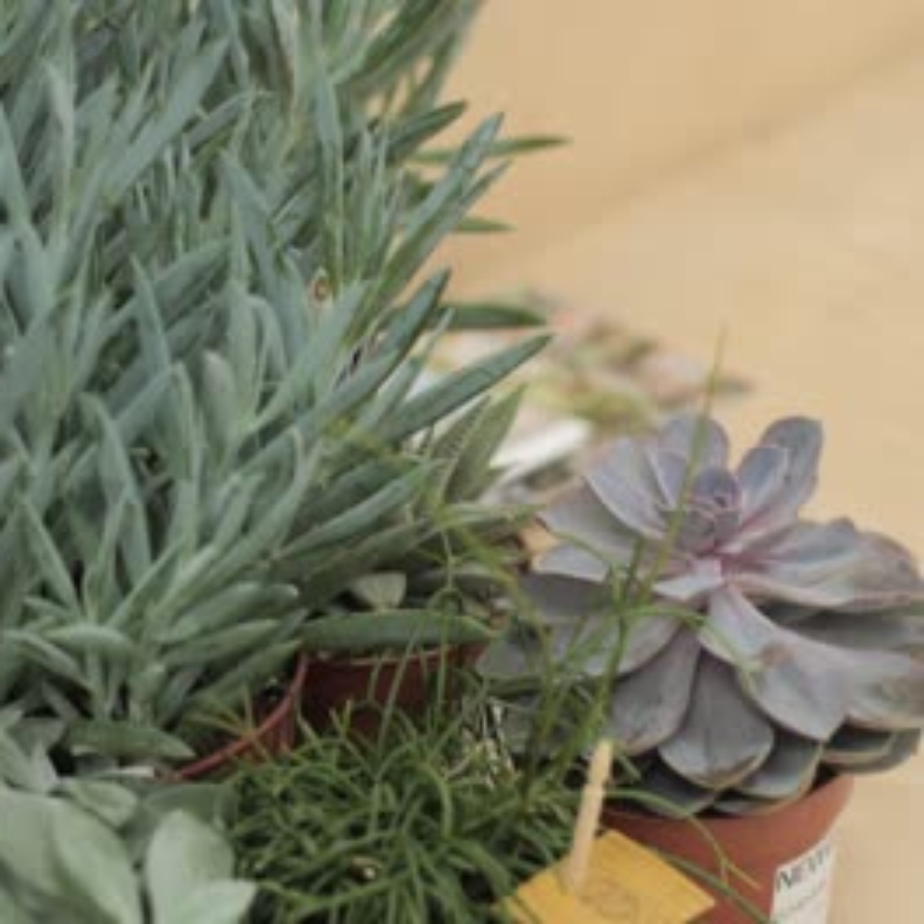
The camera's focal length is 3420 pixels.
So how far away from us is the terracotta pot seen at [376, 684] in this picture in centimetres? Reply in plain English. The camera is 141 centimeters from the terracotta pot seen at [376, 684].
The terracotta pot rim seen at [726, 824] — how long is it in centimetres? Reply in plain English. I'd guess 10 centimeters.
How far back from the lens is the terracotta pot rim seen at [726, 824] in centimetres? Reply in plain English. About 137 centimeters from the camera.
